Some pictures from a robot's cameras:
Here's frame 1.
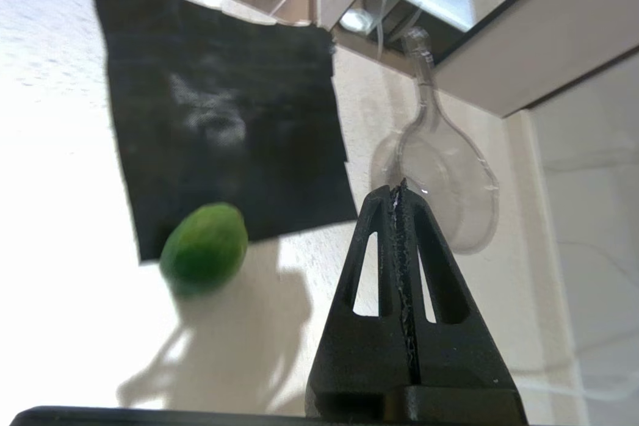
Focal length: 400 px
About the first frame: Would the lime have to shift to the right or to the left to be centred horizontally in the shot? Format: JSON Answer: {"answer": "right"}
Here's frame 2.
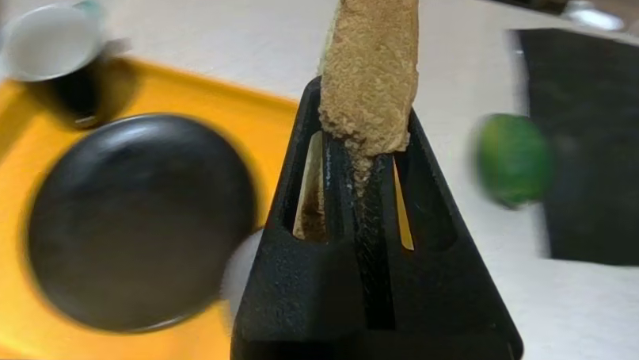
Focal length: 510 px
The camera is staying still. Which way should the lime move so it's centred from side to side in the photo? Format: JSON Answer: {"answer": "left"}
